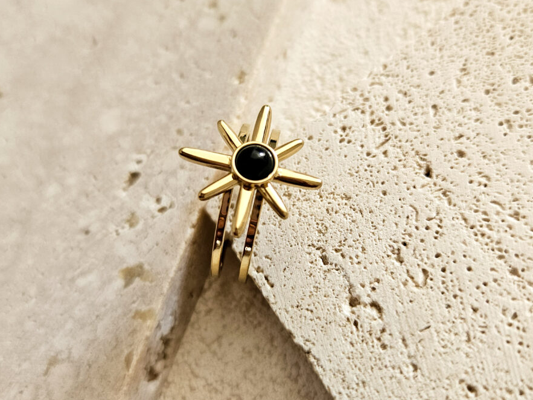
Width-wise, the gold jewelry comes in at 19 mm.
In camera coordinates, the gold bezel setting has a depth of 91 mm.
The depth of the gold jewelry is 91 mm.
